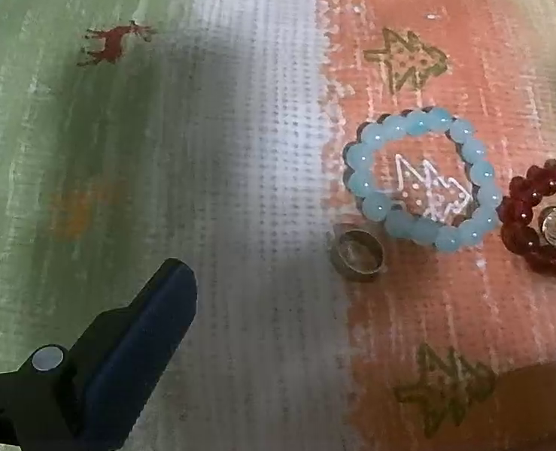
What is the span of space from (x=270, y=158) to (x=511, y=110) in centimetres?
12.5

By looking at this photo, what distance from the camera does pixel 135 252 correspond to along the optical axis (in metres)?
0.17

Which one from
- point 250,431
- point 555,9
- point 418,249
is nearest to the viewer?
point 250,431

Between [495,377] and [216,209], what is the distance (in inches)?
5.19

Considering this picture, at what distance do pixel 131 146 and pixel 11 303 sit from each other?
0.274ft

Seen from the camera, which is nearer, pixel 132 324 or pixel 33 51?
pixel 132 324

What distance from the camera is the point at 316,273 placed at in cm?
17.7

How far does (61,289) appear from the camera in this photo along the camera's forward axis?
167 millimetres

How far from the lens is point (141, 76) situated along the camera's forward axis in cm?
19.5

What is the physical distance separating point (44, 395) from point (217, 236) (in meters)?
0.11

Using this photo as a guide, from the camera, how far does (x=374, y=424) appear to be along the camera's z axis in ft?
0.54

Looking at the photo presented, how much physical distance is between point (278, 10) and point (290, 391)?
17.3 cm

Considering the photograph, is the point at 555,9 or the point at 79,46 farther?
the point at 555,9

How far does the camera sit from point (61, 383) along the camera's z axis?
0.07 metres

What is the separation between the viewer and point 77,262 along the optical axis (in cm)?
17.1

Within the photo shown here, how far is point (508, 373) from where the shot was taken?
17.1 cm

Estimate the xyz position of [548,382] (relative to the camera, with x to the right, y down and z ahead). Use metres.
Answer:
(0.112, 0.075, 0.170)

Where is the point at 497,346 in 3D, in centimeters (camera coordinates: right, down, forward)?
(8.8, 5.4, 17.4)

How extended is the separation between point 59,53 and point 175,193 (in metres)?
0.09

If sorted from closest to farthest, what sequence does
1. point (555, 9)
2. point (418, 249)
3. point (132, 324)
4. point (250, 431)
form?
point (132, 324)
point (250, 431)
point (418, 249)
point (555, 9)

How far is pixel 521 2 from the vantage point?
0.750 feet

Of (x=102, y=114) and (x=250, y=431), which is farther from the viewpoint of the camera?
(x=102, y=114)

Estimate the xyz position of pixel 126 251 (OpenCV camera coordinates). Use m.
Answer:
(-0.059, 0.012, 0.174)
